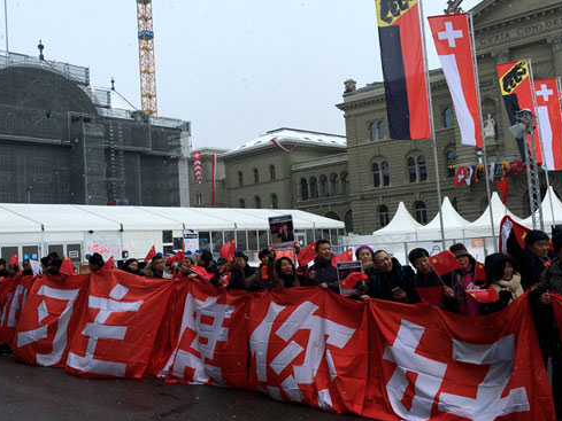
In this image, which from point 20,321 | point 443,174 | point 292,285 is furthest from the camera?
point 443,174

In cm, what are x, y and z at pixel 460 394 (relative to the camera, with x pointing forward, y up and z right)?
(577, -176, 172)

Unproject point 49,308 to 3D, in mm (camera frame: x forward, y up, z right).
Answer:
(10115, -1652, -3905)

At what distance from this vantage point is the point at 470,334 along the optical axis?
5.77 metres

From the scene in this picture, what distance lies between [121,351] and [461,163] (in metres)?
47.2

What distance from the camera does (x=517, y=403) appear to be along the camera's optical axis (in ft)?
17.5

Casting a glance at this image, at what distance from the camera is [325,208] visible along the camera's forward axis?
226 ft

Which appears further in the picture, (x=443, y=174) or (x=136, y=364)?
(x=443, y=174)

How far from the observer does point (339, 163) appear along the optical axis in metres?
67.9

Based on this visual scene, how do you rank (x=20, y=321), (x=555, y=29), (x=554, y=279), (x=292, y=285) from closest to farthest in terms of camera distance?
(x=554, y=279)
(x=292, y=285)
(x=20, y=321)
(x=555, y=29)

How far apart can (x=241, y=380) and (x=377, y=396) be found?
6.44ft

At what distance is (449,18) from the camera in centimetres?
1532

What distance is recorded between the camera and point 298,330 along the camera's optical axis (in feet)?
23.2

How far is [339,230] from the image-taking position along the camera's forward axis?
1610 inches

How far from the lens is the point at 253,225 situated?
111 feet

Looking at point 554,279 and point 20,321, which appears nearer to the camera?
point 554,279

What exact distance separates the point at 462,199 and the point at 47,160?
3518 centimetres

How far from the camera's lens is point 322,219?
126 feet

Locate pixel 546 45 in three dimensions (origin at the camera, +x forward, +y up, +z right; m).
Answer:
(47.11, 12.96, 20.78)

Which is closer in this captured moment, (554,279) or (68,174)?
(554,279)

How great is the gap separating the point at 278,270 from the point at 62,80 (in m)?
48.5

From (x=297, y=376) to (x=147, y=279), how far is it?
3.11 metres

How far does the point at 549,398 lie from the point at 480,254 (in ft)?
52.0
